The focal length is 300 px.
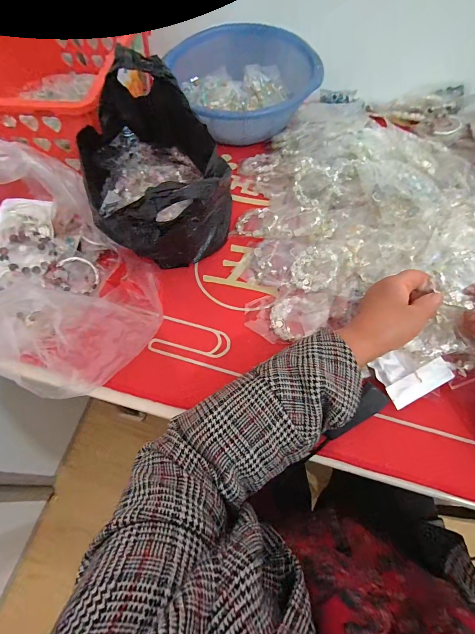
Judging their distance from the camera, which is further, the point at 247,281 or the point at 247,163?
the point at 247,163

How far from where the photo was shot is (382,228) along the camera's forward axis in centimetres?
39.4

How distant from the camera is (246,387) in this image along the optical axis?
0.282 metres

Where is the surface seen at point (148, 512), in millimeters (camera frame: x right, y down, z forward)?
(-62, 136, 210)

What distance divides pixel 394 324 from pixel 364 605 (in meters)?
0.217

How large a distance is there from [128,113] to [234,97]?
0.210 metres

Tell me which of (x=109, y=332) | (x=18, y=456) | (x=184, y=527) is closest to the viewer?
(x=184, y=527)

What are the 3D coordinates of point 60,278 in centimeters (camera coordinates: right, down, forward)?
(-22.4, -4.8, 38.0)

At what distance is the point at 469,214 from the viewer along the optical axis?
37.6cm

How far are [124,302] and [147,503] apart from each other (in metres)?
0.233

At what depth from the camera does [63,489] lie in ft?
3.099

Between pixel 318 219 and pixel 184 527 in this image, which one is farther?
pixel 318 219

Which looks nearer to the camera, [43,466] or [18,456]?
[18,456]

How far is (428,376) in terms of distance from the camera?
0.328 metres

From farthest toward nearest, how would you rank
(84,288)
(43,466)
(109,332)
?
(43,466) → (84,288) → (109,332)

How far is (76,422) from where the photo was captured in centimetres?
103.0

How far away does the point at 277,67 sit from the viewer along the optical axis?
0.543 meters

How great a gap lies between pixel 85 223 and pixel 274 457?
15.03 inches

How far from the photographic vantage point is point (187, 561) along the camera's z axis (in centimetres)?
19.2

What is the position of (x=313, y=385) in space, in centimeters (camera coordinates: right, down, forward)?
(6.7, 5.9, 26.2)

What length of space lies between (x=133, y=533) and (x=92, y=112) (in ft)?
1.457

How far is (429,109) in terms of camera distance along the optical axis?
55.0 cm

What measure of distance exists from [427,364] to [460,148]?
444mm
